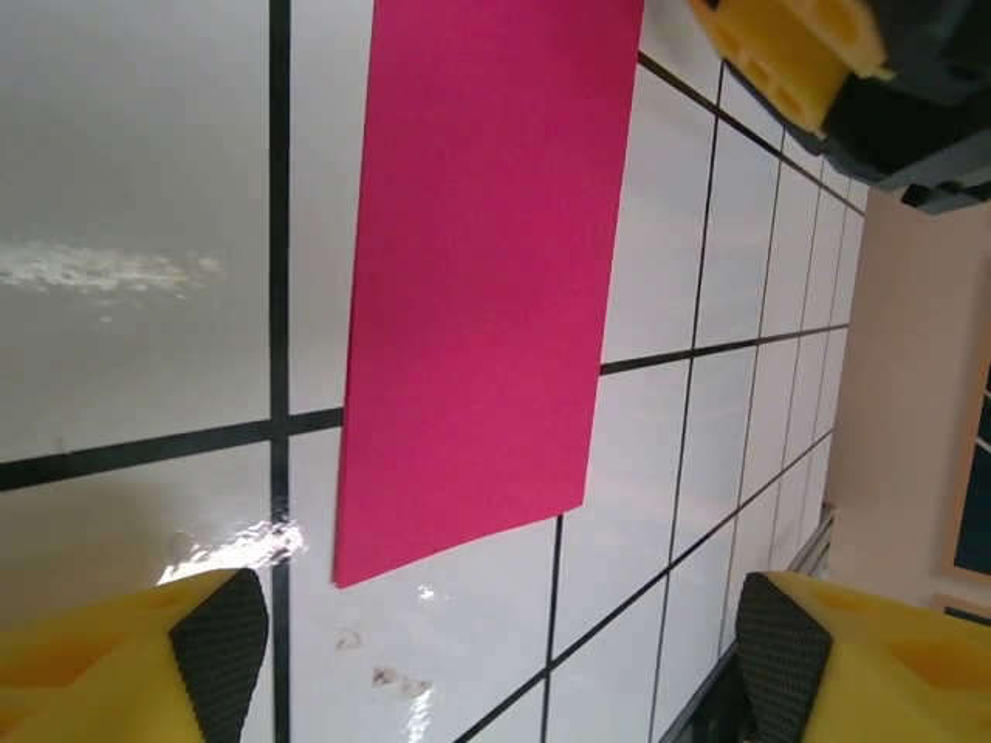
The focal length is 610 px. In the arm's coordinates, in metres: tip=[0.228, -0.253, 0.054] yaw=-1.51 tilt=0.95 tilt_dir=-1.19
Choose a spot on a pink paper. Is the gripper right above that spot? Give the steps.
Pink paper: pixel (497, 124)
Going straight down, the gripper lands at: (316, 519)
Error right in the picture ≈ 0.055 m
Error up in the picture ≈ 0.082 m
Picture right, in the arm's axes = (cos(yaw), sin(yaw)) = (cos(-1.51), sin(-1.51)) = (0.061, -0.998)
Picture up, in the arm's axes = (-sin(yaw), cos(yaw)) = (0.998, 0.061)
Move = error right × picture right + error up × picture up = 0.055 × (0.061, -0.998) + 0.082 × (0.998, 0.061) = (0.085, -0.050) m
New position = tip + move = (0.228, -0.253) + (0.085, -0.050) = (0.313, -0.303) m
Length of the move = √(0.085² + (-0.050)²) = 0.099 m
Lined up (within 0.02 m)? 0.099 ≥ 0.02, so no
